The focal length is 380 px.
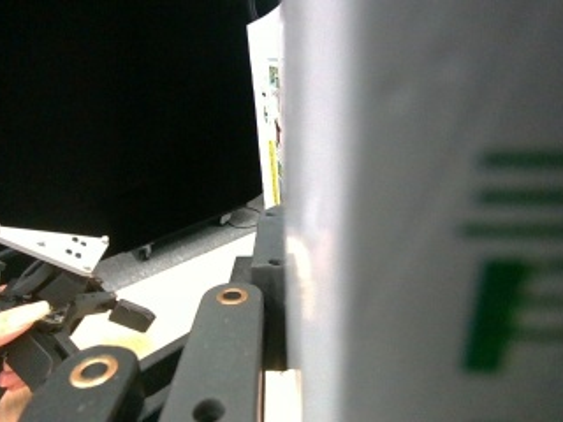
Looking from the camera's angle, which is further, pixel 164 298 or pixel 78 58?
pixel 78 58

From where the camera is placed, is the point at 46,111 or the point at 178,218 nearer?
the point at 46,111

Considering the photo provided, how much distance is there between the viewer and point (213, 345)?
0.227 feet

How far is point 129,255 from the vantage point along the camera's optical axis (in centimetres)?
171.0

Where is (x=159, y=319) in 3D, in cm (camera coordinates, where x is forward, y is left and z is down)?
(42.4, 13.4, 11.9)

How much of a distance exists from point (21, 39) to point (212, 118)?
0.631 metres

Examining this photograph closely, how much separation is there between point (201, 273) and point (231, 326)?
0.434 metres

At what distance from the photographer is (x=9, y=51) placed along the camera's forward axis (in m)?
1.034

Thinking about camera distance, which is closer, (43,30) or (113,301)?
(113,301)

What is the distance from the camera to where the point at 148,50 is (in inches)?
49.10

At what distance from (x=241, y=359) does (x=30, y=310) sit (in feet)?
0.909

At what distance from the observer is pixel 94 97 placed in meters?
1.205

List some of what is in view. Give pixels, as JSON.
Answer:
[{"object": "book", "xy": [482, 211]}]

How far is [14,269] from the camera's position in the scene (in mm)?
311

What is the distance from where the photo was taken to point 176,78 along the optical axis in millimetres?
1342

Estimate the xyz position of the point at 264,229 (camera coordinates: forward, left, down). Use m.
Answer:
(0.110, 0.005, 0.005)

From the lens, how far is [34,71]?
42.69 inches

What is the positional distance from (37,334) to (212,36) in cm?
128.1
